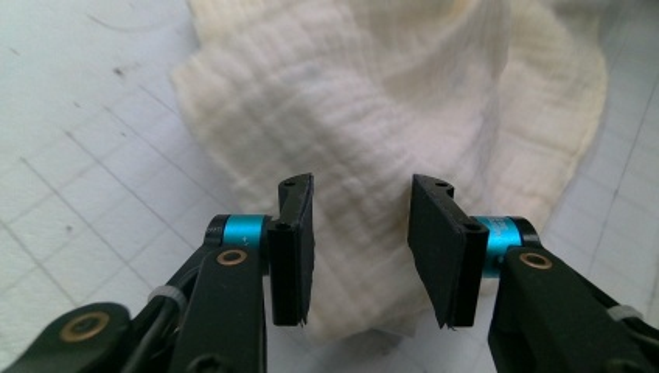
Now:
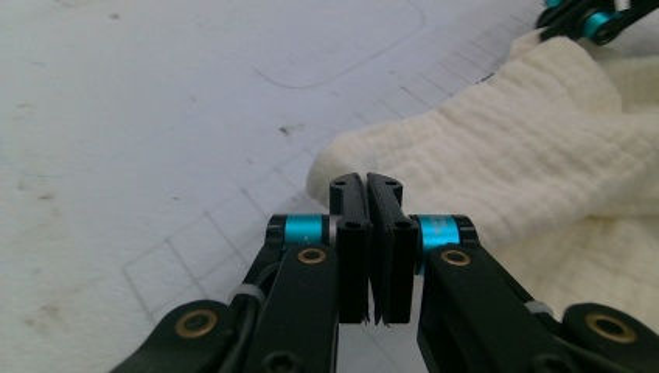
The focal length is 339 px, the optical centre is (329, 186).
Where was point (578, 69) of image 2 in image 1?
out of view
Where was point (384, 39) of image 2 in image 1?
out of view
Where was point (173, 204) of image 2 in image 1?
out of view
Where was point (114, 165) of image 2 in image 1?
out of view
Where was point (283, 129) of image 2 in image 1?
[117, 71]
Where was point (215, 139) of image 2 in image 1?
[38, 88]
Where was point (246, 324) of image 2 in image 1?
on the gripper
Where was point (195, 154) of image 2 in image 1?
[12, 105]
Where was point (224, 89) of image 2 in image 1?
[51, 38]
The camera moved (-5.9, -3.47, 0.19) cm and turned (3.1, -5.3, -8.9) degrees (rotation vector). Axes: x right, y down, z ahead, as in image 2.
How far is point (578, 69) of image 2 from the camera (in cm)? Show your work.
Same point in image 1: out of view, so can't triangulate
Estimated depth ≈ 18.4 cm
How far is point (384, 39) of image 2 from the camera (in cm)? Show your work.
Same point in image 1: out of view, so can't triangulate
Estimated depth ≈ 23.9 cm
